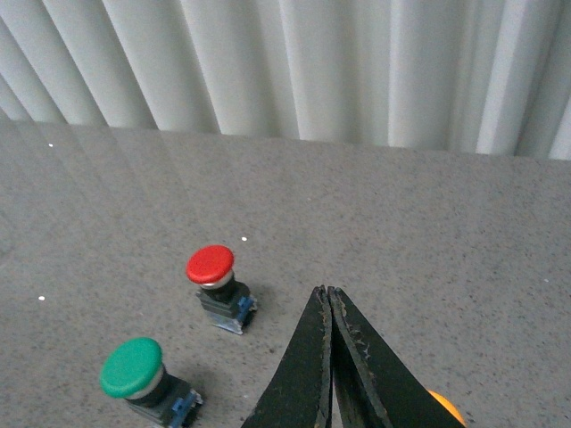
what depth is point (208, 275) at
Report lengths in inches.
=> 10.3 in
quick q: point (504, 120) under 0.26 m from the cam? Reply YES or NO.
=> NO
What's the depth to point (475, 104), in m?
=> 0.449 m
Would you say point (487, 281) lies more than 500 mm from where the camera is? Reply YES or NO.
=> NO
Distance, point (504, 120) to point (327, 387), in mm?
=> 467 mm
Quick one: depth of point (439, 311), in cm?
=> 29.0 cm
